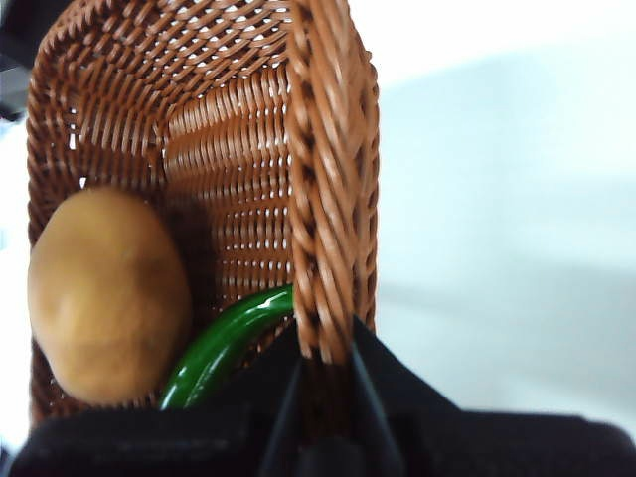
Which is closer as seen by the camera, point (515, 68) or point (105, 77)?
point (105, 77)

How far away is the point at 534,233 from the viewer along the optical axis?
26.4 centimetres

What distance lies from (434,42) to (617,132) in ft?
0.50

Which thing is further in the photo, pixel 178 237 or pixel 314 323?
pixel 178 237

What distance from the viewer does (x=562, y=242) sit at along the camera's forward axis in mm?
254

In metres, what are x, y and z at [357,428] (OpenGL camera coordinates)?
(0.007, -0.046, -0.107)

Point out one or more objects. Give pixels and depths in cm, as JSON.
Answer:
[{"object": "smooth tan potato", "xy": [104, 292], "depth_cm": 17.8}]

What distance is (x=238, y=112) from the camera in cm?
21.8

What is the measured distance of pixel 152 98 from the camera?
24.2 centimetres

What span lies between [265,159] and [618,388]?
0.670 ft

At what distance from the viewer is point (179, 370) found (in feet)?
0.57

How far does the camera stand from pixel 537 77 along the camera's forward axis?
0.29 meters

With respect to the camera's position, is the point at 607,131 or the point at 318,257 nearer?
the point at 318,257

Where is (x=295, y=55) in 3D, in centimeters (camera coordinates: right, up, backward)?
(-0.7, 4.5, -11.1)

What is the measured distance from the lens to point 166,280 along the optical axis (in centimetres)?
20.0

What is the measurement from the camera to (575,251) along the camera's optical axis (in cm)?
24.9

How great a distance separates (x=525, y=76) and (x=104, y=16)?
0.25m

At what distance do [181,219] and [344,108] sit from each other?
0.16 m
